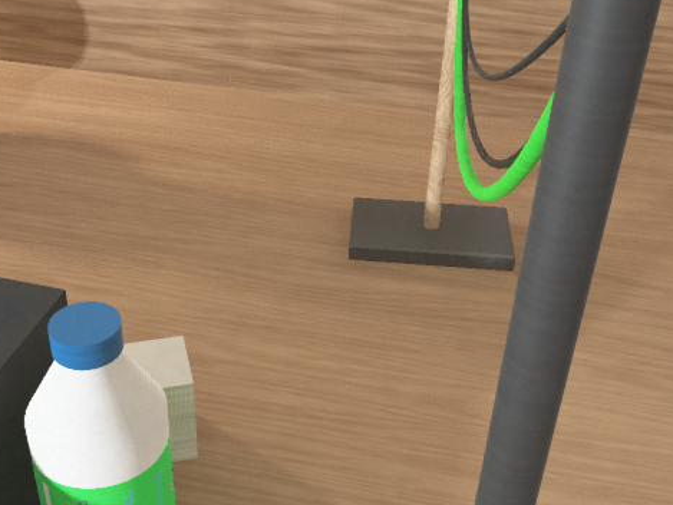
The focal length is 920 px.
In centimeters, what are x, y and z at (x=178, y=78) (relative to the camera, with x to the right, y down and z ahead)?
(-16.9, -18.7, 97.9)

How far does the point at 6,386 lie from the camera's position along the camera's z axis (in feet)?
1.41

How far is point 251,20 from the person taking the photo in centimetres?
92.8

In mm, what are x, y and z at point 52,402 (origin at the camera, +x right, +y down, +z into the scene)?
(-120, 63, 385)

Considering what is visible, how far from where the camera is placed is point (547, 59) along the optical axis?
0.89 m

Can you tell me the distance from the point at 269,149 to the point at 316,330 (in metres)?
0.27

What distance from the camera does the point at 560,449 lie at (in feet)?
1.83

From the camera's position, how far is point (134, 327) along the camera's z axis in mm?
636

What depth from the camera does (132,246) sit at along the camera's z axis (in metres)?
0.72

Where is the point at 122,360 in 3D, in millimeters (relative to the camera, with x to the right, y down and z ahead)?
(-92, 47, 392)

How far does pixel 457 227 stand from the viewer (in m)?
0.73

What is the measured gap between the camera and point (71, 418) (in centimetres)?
38.2

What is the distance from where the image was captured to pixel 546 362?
265 mm
